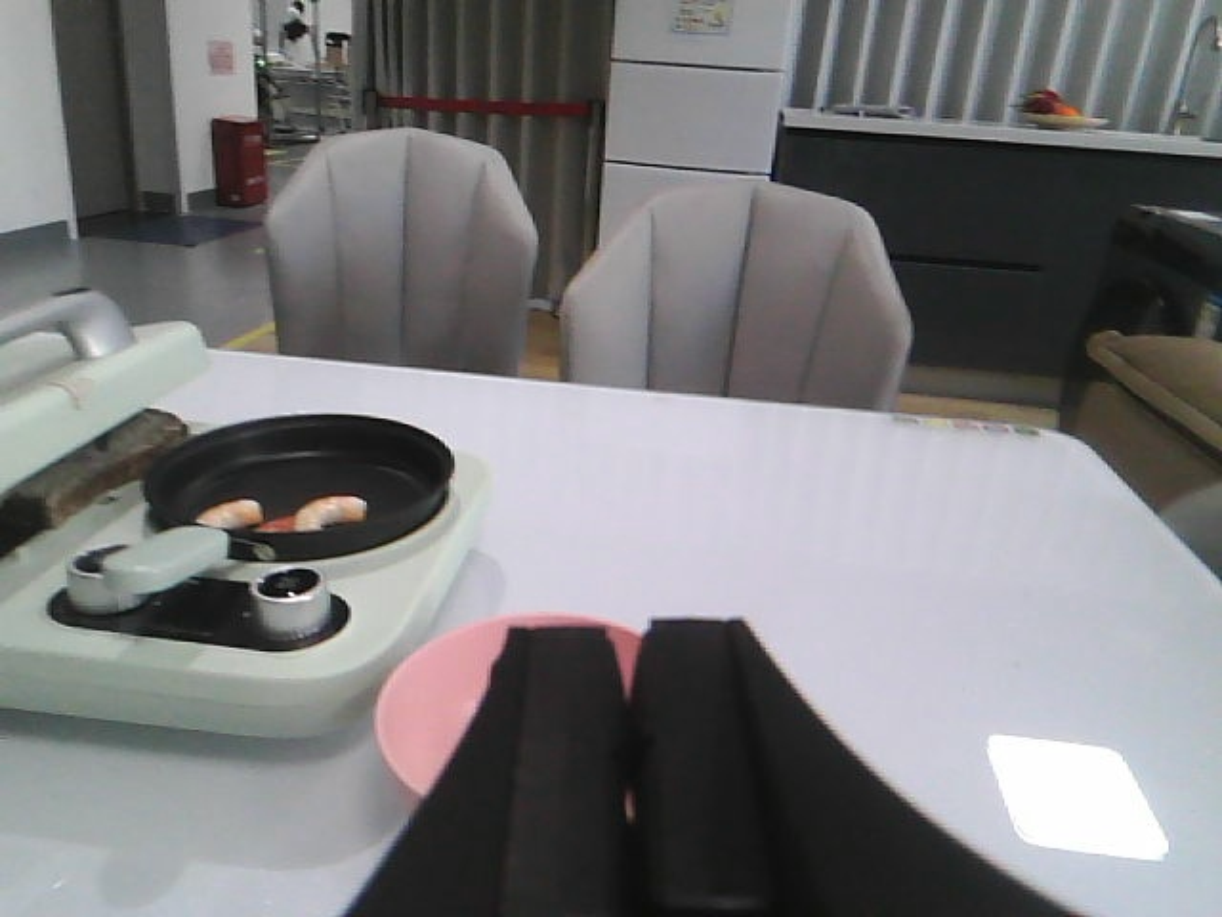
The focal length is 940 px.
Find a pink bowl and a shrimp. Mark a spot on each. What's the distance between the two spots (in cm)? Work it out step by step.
Pink bowl: pixel (430, 696), depth: about 38.9 cm
Shrimp: pixel (329, 511), depth: about 50.9 cm
Difference in the image plane: about 10.2 cm
Depth difference = 50.9 - 38.9 = 12.0 cm
Straight-line distance = sqrt(difference in the image plane^2 + depth difference^2) = sqrt(10.2^2 + 12.0^2) = 15.7 cm
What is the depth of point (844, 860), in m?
0.067
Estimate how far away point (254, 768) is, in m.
0.417
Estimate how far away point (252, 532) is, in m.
0.455
